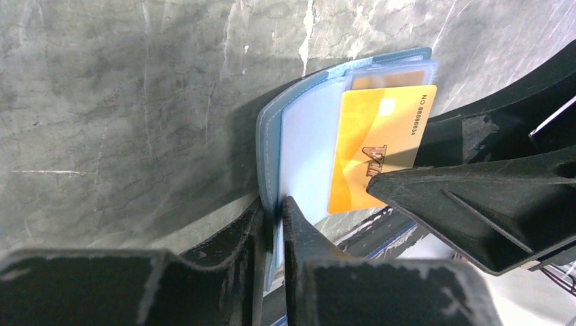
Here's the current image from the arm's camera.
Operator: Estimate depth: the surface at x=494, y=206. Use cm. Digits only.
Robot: 14.3
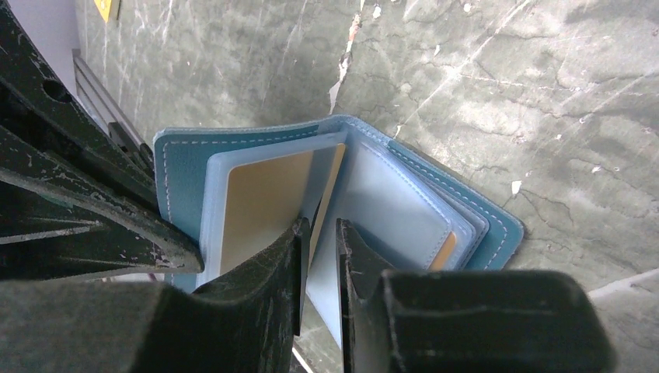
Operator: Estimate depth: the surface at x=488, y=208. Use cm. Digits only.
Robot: 11.0
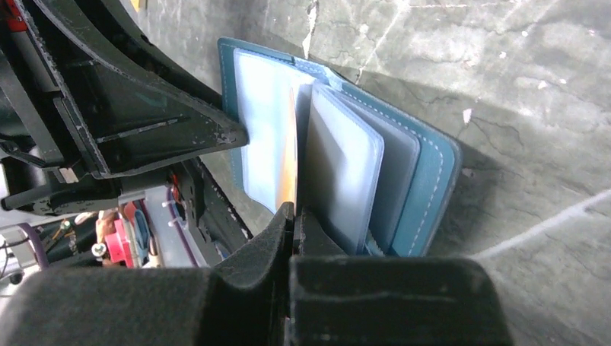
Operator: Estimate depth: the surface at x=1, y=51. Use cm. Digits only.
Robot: 14.7
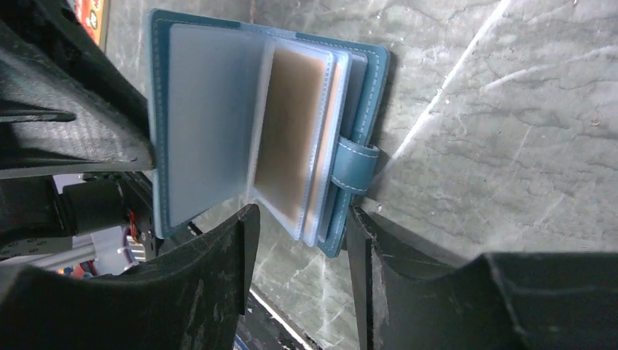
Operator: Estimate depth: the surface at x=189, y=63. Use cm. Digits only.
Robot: 13.2
